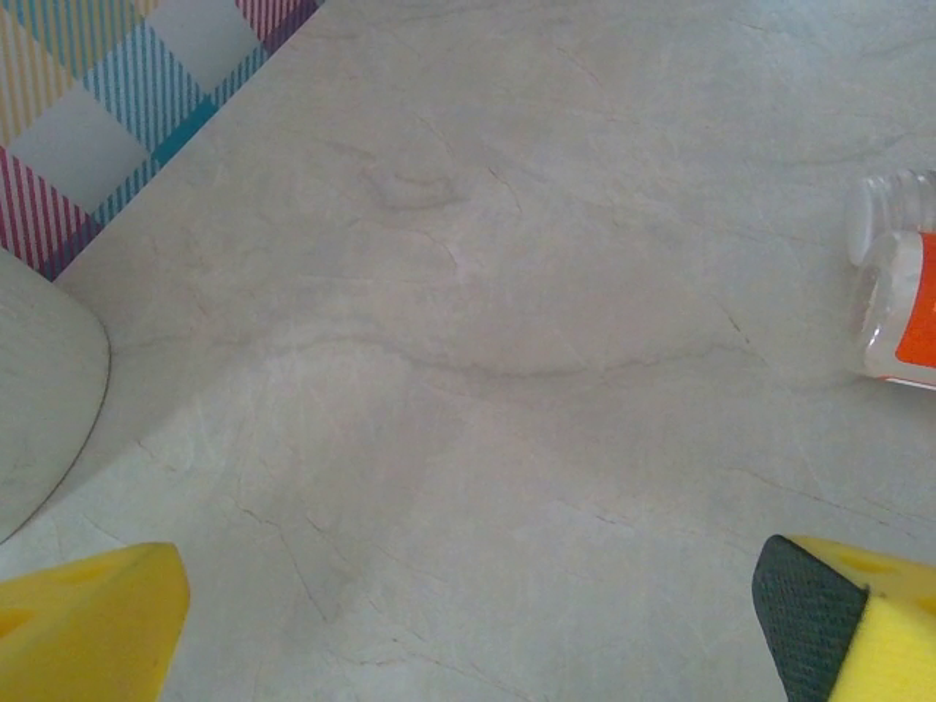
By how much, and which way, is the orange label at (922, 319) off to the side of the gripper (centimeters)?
Best guess: 15.8 cm right.
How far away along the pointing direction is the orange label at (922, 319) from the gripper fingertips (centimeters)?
Still 11.6 cm.
